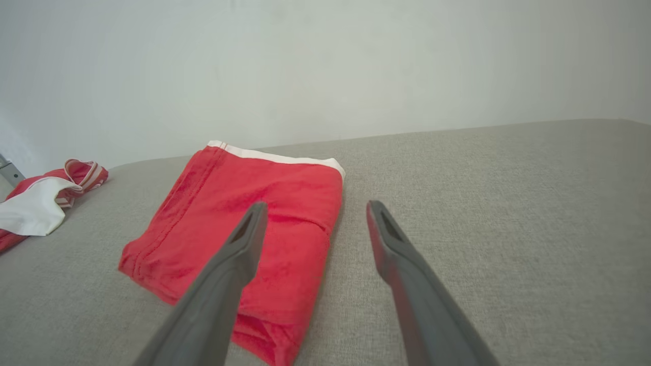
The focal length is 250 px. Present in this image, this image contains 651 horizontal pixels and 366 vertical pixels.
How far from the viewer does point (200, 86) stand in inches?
22.31

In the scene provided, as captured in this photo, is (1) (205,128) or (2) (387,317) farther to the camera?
(1) (205,128)

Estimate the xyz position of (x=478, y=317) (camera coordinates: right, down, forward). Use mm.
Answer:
(92, 72, 146)

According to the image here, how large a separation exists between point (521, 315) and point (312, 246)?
0.454ft

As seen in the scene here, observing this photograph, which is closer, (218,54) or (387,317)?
(387,317)

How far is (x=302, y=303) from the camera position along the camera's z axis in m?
0.15

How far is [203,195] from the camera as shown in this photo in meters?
0.23

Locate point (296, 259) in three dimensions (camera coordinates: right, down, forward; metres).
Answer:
(-0.022, 0.042, 0.173)

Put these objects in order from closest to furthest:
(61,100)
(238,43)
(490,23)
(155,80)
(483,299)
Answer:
(483,299)
(490,23)
(238,43)
(155,80)
(61,100)

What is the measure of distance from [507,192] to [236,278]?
24.7 cm

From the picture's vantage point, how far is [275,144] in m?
0.61

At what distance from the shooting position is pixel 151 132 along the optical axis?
66.1cm

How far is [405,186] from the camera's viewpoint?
0.26 metres

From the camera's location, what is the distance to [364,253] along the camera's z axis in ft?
0.65

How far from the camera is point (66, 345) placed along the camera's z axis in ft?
0.60

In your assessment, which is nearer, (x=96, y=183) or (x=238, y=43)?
(x=96, y=183)

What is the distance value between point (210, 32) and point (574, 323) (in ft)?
2.23

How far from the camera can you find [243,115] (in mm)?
586

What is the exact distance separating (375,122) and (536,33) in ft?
1.03

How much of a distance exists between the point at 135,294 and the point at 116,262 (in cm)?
6.4

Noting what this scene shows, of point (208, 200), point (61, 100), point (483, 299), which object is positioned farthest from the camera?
point (61, 100)

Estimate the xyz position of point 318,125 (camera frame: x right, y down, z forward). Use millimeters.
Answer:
(-20, -174, 567)

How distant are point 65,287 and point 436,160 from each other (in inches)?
16.66
